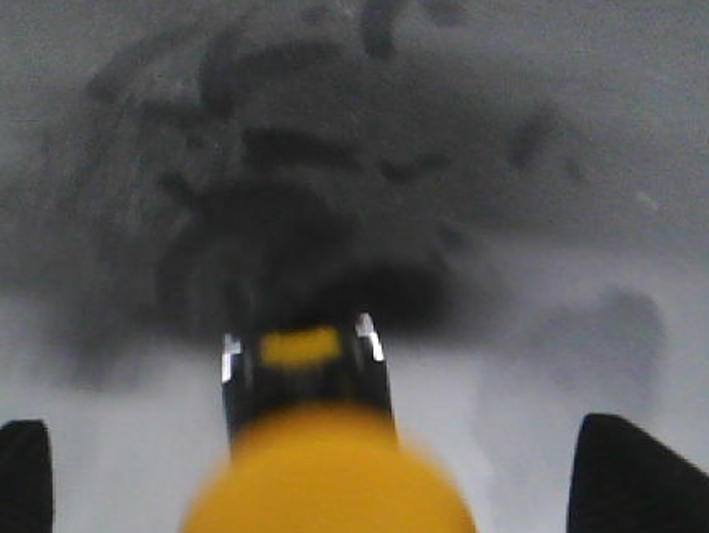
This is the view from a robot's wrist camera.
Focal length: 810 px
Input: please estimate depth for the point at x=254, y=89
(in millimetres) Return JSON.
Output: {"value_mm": 172}
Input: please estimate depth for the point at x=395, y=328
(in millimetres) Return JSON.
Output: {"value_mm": 179}
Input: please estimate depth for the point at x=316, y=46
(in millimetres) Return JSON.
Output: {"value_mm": 172}
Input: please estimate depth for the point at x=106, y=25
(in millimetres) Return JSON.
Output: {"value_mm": 169}
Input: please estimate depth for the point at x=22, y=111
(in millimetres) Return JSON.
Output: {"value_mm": 169}
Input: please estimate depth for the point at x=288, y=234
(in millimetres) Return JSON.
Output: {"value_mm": 175}
